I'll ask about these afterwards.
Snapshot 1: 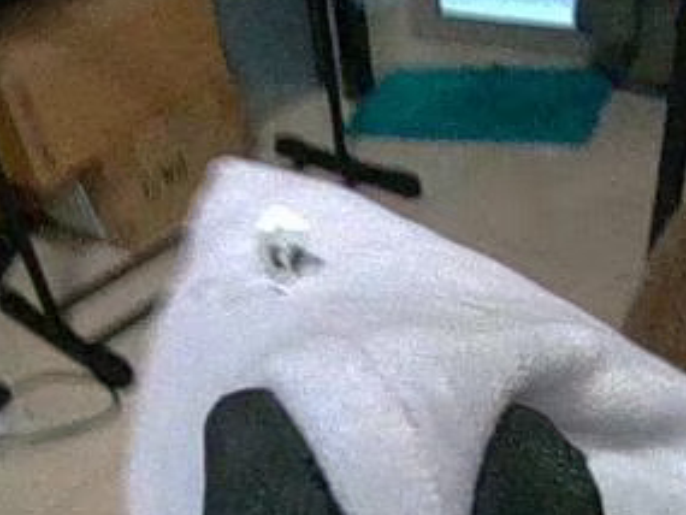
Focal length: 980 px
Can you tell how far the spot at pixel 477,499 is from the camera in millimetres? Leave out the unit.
70
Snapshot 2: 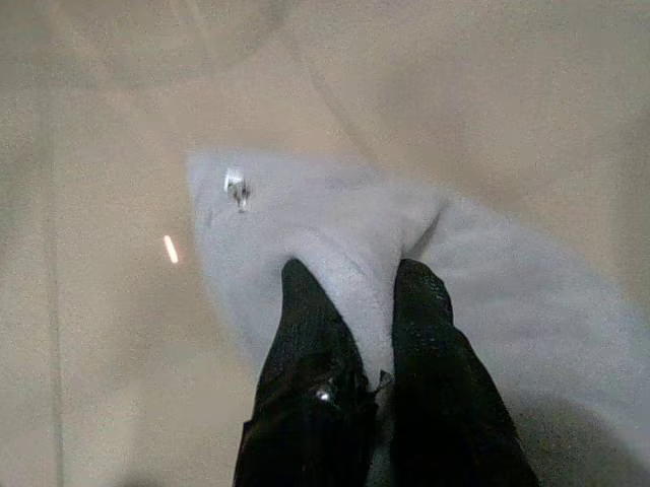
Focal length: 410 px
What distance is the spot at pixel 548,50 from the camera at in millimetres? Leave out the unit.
807
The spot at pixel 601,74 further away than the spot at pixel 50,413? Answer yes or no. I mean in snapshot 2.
Yes.
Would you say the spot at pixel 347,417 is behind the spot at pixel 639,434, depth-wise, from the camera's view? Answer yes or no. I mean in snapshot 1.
No.
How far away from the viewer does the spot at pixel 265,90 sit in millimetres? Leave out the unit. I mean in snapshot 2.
847
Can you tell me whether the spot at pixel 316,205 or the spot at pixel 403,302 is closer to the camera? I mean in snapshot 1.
spot at pixel 403,302
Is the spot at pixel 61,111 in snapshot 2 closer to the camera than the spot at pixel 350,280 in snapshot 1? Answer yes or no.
No.
